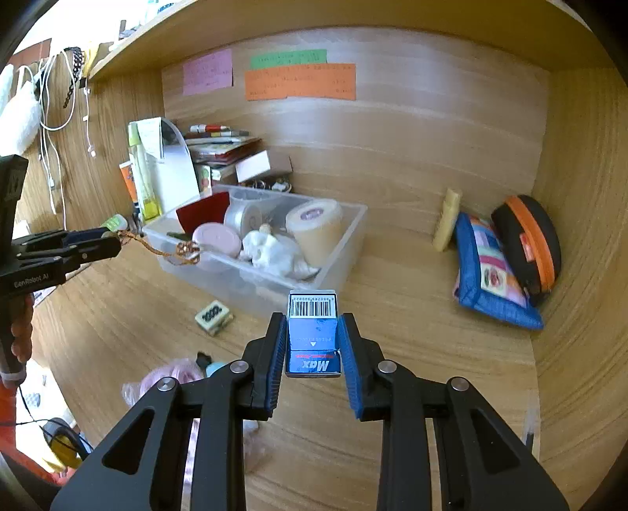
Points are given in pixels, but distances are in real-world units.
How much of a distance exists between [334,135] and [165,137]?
29.4cm

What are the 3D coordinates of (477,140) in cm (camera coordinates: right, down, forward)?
(25.1, -18.1, 26.8)

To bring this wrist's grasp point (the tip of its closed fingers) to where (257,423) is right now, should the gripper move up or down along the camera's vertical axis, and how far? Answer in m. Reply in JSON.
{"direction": "down", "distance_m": 0.095}

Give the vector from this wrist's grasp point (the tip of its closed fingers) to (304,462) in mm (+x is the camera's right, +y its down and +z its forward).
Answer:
(-5, 115, 8)

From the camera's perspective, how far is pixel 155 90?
38.6 centimetres

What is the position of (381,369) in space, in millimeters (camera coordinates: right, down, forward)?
(24, 36, 73)

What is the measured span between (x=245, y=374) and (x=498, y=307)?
25.4cm

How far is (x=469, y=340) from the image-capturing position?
0.717 ft

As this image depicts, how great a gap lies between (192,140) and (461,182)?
0.484 meters

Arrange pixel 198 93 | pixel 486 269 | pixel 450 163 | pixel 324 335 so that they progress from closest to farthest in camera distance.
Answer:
pixel 324 335 < pixel 486 269 < pixel 450 163 < pixel 198 93

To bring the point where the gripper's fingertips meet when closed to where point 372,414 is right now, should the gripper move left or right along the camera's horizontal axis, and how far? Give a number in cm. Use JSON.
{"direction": "right", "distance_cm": 1.8}

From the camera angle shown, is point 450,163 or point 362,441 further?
point 450,163

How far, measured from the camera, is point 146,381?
157mm

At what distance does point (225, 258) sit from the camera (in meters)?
0.213

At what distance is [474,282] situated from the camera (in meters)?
0.214

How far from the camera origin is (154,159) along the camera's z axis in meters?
0.383

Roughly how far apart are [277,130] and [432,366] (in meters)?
0.428

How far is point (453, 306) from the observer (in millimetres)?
261

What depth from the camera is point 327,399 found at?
0.182 meters

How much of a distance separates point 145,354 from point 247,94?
44.5cm

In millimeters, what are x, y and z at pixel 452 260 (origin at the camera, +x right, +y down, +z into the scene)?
(221, -2, 333)

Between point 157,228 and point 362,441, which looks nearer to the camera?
point 362,441

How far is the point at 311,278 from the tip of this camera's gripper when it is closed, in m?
0.172

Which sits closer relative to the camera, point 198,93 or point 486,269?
point 486,269

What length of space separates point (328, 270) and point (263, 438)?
0.492ft

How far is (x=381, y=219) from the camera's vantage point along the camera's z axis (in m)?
0.412

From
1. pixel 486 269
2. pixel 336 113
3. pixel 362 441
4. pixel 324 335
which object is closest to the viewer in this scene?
pixel 324 335
